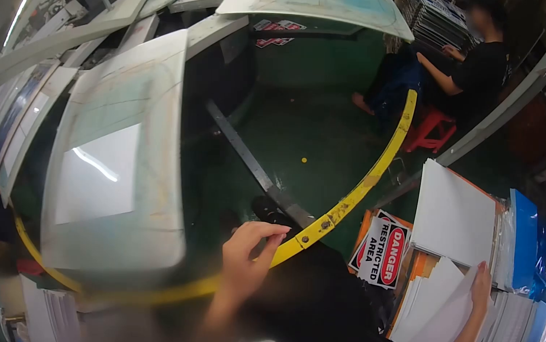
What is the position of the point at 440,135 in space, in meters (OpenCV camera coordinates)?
(1.234, -0.288, 1.291)

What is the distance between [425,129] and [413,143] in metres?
0.144

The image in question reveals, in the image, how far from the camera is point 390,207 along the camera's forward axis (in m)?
1.160

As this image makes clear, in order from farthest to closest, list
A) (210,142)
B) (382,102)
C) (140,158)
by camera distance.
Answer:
(210,142) > (382,102) > (140,158)

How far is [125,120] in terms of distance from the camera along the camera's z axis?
0.551 m

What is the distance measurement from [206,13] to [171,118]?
63.14 inches

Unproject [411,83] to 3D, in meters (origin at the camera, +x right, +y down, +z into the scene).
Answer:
(0.600, -0.389, 0.779)

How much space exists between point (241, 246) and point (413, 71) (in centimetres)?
102.5

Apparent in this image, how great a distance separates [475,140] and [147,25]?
4.443 ft

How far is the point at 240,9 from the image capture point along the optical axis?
2.424ft

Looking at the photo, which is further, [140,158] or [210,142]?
[210,142]

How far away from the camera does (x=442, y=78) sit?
76.9 centimetres

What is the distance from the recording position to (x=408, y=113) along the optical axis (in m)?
0.709

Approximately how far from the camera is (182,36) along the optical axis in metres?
0.686

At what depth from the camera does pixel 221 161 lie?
1.275 meters

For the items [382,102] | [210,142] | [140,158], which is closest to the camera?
[140,158]

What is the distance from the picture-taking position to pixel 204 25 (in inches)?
31.18

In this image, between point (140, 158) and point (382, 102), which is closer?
point (140, 158)

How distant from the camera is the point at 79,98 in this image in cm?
63.9

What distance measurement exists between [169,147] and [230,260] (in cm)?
34.6

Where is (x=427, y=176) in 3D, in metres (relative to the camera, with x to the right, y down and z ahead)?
(0.437, 0.007, 0.523)

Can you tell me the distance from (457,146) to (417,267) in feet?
1.132
